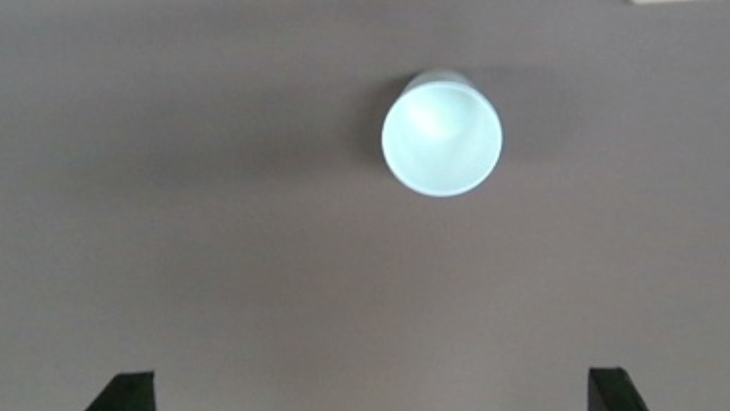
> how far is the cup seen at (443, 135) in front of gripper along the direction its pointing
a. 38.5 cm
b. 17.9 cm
a
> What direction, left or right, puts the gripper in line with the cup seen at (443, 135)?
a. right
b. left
a
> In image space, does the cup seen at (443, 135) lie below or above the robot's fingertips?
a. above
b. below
a
